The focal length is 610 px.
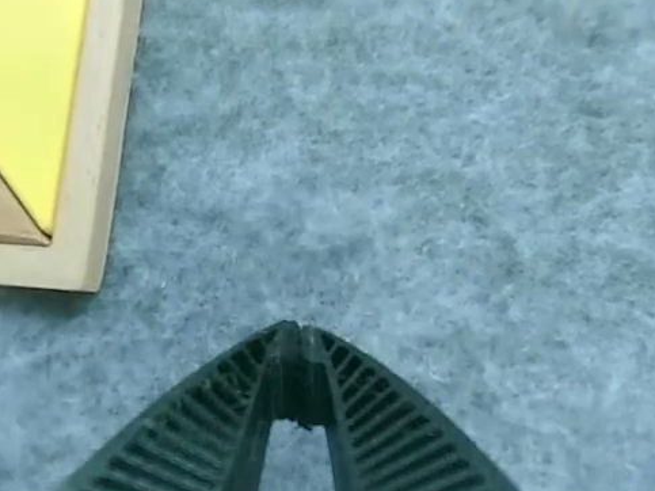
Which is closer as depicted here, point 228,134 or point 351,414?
point 351,414

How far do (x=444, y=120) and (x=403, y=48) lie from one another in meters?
0.020

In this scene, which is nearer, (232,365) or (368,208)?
(232,365)

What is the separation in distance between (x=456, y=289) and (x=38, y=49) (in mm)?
113

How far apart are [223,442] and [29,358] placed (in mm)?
76

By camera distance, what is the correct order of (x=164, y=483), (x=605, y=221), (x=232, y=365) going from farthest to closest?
(x=605, y=221) → (x=232, y=365) → (x=164, y=483)

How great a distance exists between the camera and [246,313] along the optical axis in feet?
0.462

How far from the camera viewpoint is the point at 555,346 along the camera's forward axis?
0.431 ft

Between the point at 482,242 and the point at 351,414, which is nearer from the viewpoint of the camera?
the point at 351,414

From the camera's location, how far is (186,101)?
150 mm

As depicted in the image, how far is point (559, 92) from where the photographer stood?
137 mm

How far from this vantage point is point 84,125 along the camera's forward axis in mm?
143

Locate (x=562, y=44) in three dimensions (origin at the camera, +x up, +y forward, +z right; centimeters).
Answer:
(4.6, 13.9, 5.4)

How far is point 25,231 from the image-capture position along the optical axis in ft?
0.462

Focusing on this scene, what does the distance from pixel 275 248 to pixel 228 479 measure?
64 millimetres

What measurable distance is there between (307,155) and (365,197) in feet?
0.057

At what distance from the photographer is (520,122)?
138mm

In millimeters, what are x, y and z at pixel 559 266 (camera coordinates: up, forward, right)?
(-5, 133, 51)

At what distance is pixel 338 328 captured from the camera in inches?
5.41

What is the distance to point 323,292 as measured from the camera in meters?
0.139

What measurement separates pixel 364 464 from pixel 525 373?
0.057 metres

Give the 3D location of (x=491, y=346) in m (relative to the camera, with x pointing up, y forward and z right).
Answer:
(-0.022, 0.133, 0.036)

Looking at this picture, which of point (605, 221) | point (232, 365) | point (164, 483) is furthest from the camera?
point (605, 221)
